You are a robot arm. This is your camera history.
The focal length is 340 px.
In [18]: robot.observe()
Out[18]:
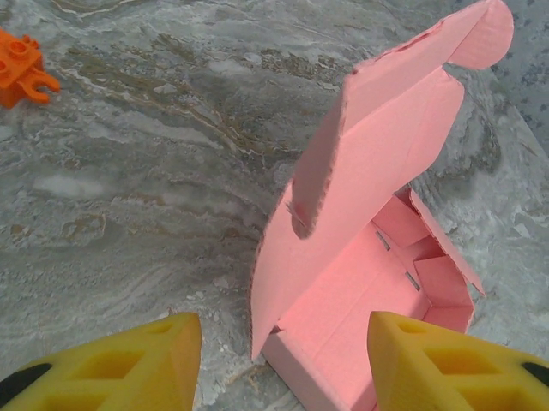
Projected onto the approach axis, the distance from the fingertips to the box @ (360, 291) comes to 14.2 cm.
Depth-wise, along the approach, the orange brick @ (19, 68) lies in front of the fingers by 12.3 cm.
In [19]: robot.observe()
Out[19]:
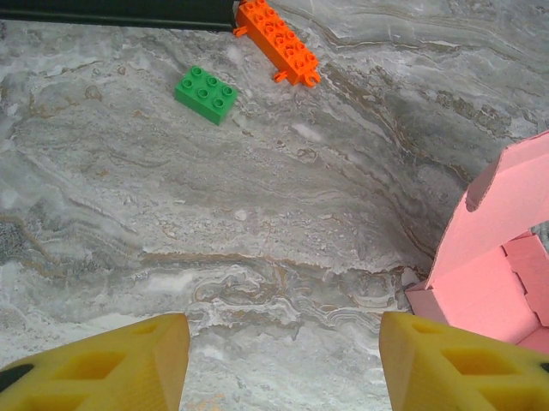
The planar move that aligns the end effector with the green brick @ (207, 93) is 6.8 cm to the left and 3.3 cm up.
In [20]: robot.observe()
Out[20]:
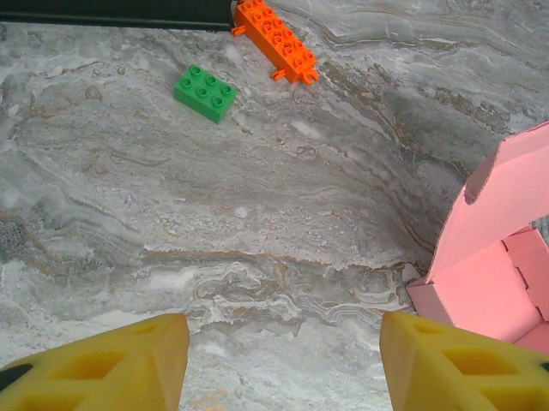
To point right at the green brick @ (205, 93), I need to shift 7.1 cm to the left and 3.3 cm up.
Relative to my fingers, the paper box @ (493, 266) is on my right.
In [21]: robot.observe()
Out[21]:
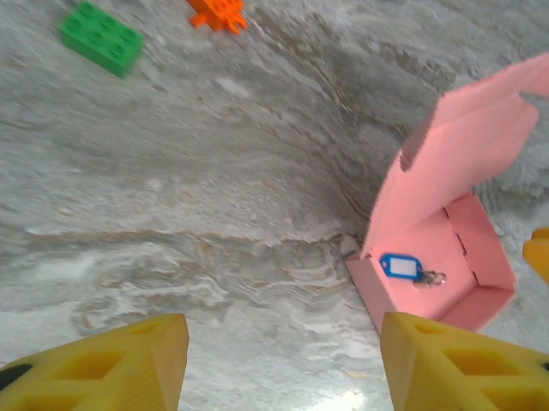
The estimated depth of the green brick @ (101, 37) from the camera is 24.4 cm.
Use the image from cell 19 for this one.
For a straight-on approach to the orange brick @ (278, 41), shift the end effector 0.5 cm to the left and 7.6 cm up.
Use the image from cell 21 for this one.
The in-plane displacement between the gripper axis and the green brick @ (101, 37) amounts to 13.4 cm to the left and 7.8 cm up.
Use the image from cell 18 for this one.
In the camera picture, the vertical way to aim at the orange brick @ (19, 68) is up.
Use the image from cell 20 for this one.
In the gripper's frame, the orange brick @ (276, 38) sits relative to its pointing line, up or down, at 7.9 cm up.
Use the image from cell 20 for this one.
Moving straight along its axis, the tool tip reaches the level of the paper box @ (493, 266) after 23.7 cm.
